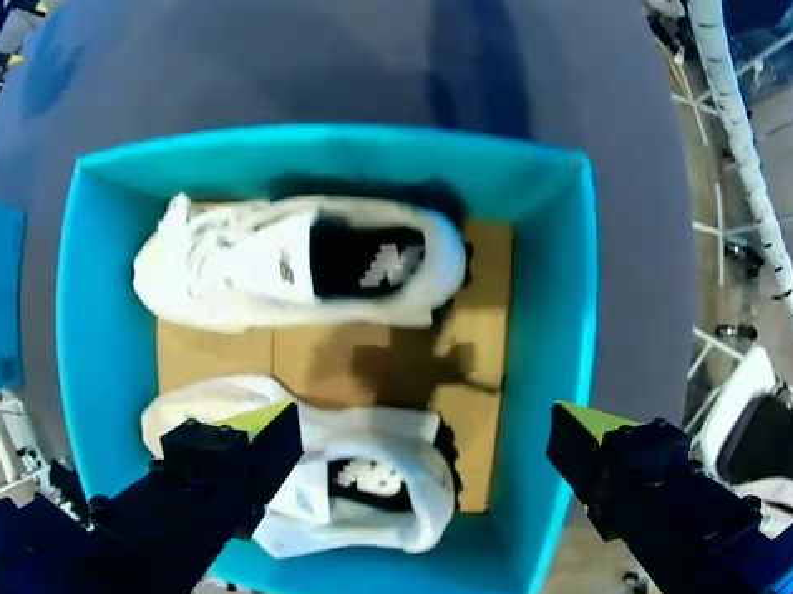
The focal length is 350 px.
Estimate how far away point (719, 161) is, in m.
1.173
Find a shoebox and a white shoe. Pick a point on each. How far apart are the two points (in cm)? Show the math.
Shoebox: at (493, 365), depth ≈ 30.0 cm
White shoe: at (236, 266), depth ≈ 20.1 cm
Offset in the image plane ≈ 20.0 cm
Depth offset = 30.0 - 20.1 = 9.9 cm
Distance = sqrt(offset in the image plane^2 + depth offset^2) = sqrt(20.0^2 + 9.9^2) = 22.3 cm
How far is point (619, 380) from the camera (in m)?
0.312
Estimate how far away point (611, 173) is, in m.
0.326
